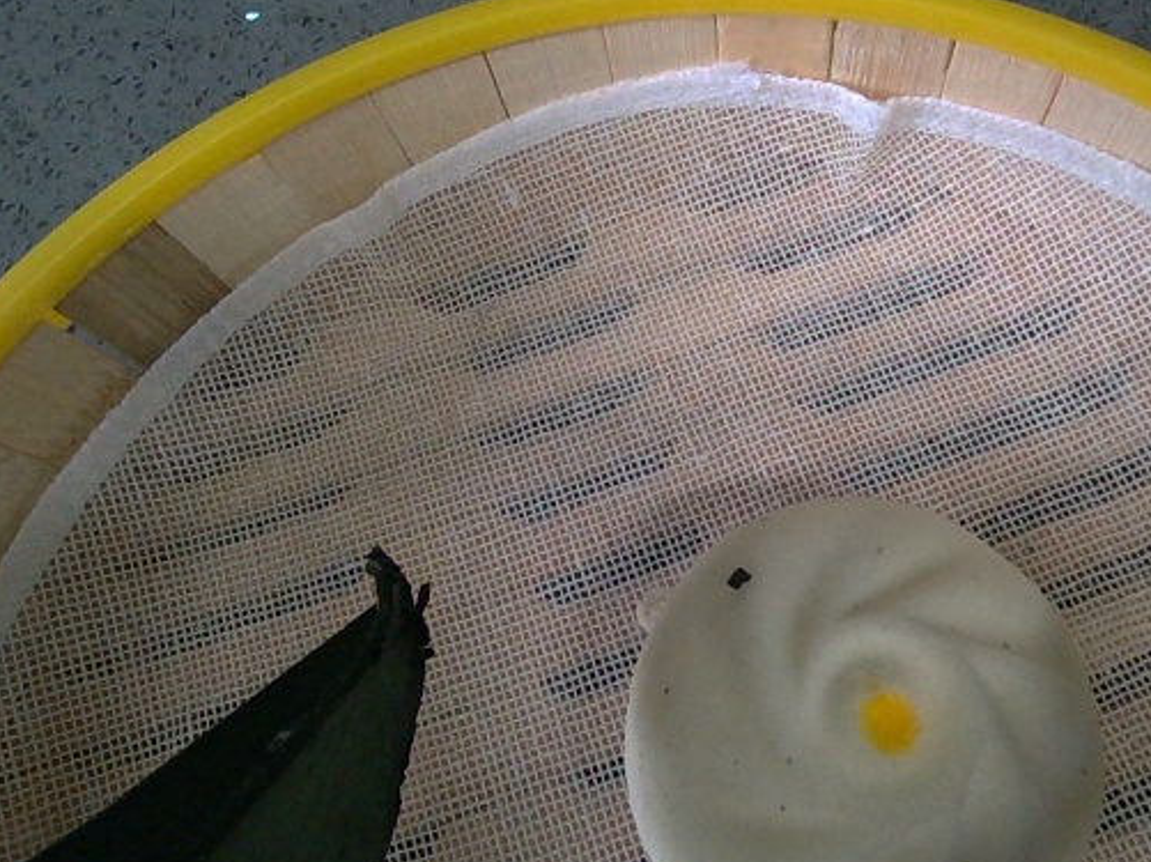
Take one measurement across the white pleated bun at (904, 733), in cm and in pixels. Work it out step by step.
True span ≈ 5.1 cm
Edges: (626, 733), (1099, 733)
Apparent span = 1099 − 626 = 473 px
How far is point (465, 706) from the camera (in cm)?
12.6
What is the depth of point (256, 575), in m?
0.131
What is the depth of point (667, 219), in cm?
14.6
